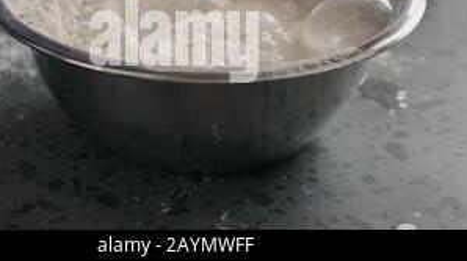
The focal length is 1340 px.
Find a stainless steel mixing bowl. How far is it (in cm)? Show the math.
Location: (209, 96)
Edge pixels: (2, 27), (419, 21)
Size in the image = sqrt((419 - 2)^2 + (27 - 21)^2) = 417 px
Physical size: about 23.6 cm
Depth = focal length * physical size / size in the image = 1340 * 23.6 / 417 = 75.8 cm
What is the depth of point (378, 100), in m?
0.869
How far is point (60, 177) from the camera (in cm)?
78.3
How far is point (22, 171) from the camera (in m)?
0.787
